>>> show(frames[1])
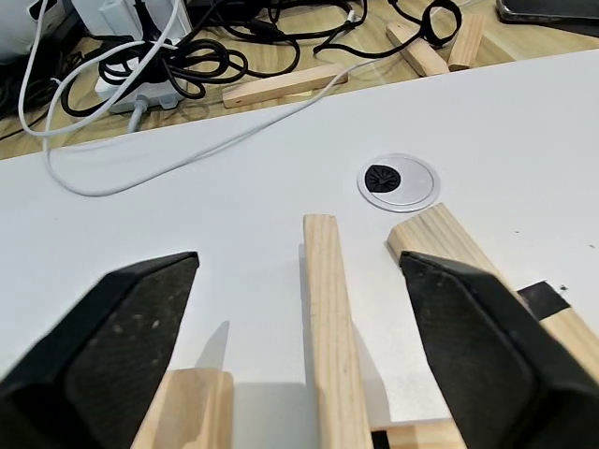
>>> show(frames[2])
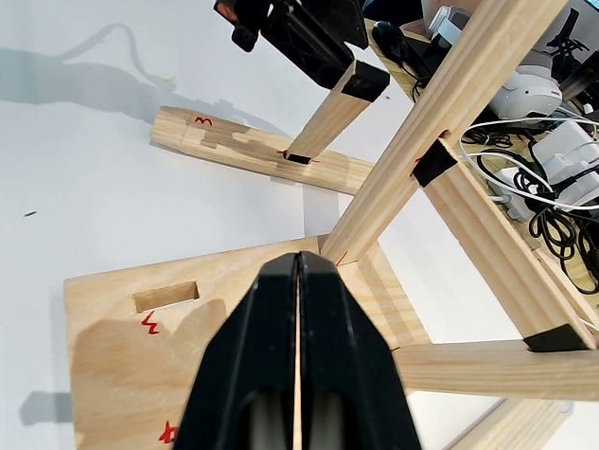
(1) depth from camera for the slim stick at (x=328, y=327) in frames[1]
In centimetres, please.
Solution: 12.0
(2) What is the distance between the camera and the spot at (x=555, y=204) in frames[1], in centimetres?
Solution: 18.4
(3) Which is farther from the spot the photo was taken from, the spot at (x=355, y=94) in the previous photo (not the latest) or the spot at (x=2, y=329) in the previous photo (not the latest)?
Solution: spot at (x=355, y=94) in the previous photo (not the latest)
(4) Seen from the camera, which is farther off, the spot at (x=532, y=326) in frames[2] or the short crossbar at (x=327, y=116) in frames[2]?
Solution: short crossbar at (x=327, y=116) in frames[2]
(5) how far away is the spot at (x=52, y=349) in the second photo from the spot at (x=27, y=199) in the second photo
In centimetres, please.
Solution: 10.4
